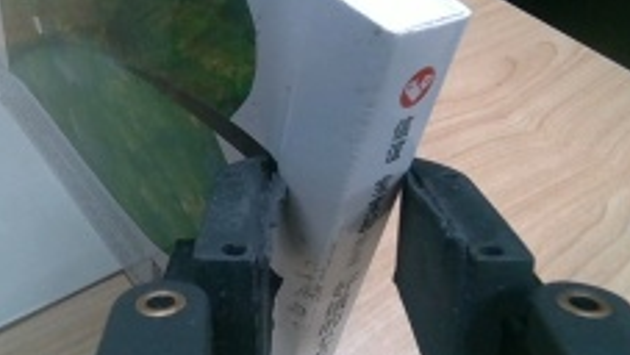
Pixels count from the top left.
hey which is further back, pixel [173, 181] or pixel [523, 40]
Reply in plain English.

Of pixel [173, 181] and pixel [523, 40], the more distant from the viewpoint is pixel [523, 40].

Is pixel [140, 267] or pixel [426, 317] the nearer one? Reply in plain English.

Depth-wise, of pixel [140, 267] and pixel [426, 317], the nearer is pixel [426, 317].

Would pixel [87, 162] be farther from the viewpoint than pixel [292, 115]?

Yep

What is the distance between the camera and pixel [92, 106]? Reply in plain English.

Pixel [92, 106] lies at roughly 16.8 cm from the camera.

What is the distance between pixel [292, 115] and pixel [523, 40], measured point to point? Reply in plain English.

A straight line from pixel [292, 115] to pixel [523, 40] would be 31.9 cm long.

